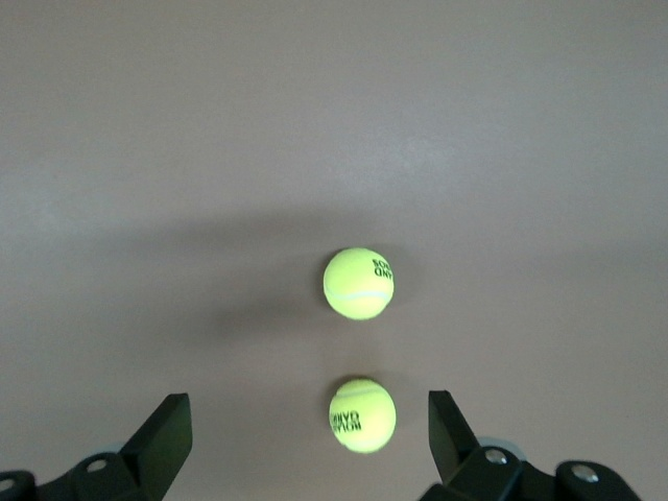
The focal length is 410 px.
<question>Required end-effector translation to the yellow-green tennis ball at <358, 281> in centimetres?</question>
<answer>right 3.3 centimeters; up 0.9 centimeters; forward 20.8 centimeters</answer>
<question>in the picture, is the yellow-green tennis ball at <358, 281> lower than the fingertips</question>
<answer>no</answer>
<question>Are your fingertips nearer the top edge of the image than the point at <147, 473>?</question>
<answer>yes</answer>
